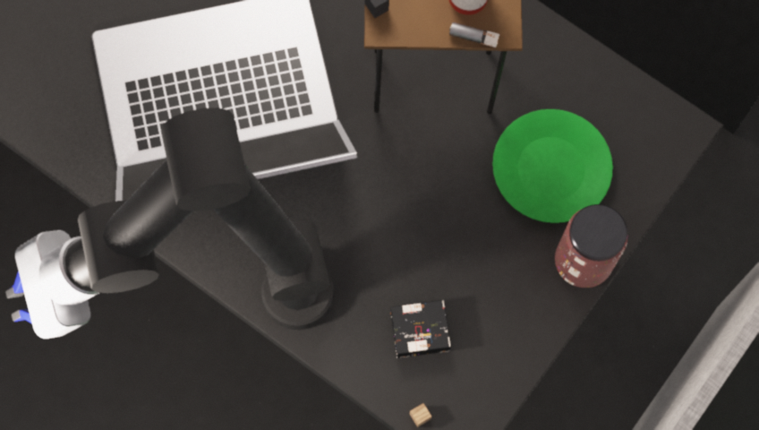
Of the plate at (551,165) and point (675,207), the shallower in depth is the plate at (551,165).
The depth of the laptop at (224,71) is 2.4 m.
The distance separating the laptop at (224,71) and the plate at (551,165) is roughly 0.5 m.
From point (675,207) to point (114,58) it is 1.2 m.
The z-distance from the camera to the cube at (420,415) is 2.2 m.
